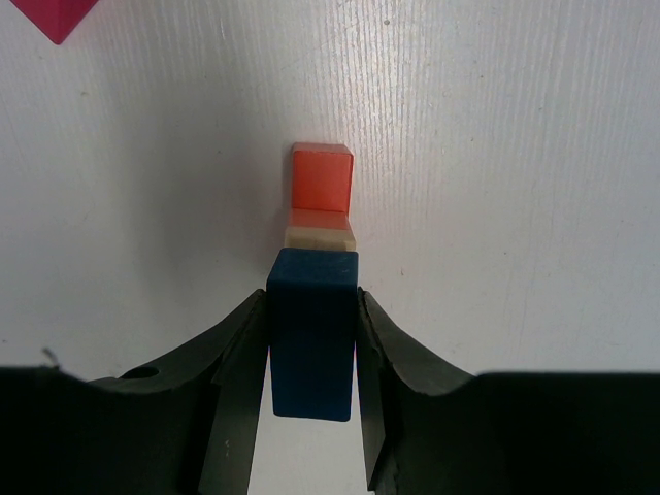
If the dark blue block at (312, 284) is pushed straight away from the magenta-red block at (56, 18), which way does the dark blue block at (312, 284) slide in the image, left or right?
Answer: Right.
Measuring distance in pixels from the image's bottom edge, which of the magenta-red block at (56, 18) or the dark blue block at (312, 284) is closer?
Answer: The dark blue block.
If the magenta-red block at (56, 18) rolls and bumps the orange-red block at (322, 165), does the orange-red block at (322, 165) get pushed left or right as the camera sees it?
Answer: Right.
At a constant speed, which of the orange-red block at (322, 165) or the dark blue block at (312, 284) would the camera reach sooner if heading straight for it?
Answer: The dark blue block.
